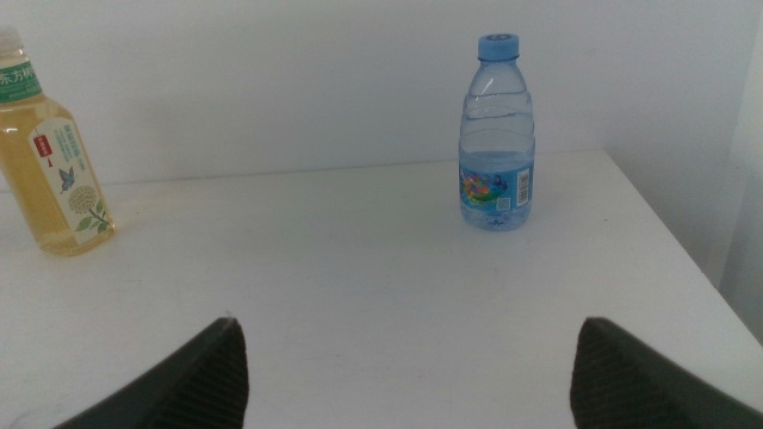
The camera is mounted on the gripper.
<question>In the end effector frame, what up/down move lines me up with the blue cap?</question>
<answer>5 centimetres up</answer>
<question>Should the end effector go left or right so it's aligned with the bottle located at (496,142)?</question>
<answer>right</answer>
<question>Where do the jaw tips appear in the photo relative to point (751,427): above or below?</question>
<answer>above</answer>
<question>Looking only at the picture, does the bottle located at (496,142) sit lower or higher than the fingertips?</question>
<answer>higher</answer>
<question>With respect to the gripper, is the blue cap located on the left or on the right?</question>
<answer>right</answer>
